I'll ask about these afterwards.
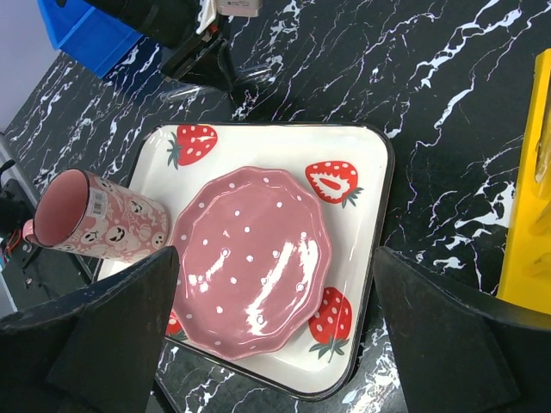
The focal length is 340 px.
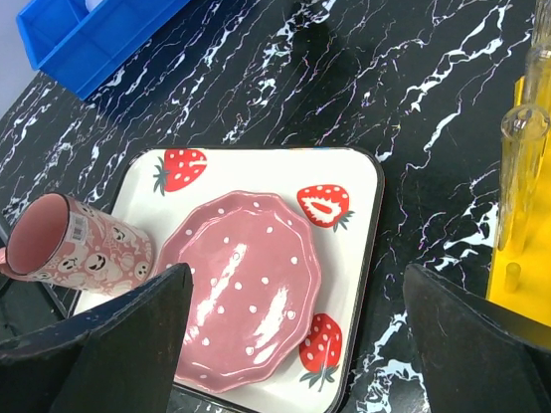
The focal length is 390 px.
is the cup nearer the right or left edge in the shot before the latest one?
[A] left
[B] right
[A] left
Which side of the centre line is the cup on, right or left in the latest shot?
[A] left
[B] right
[A] left
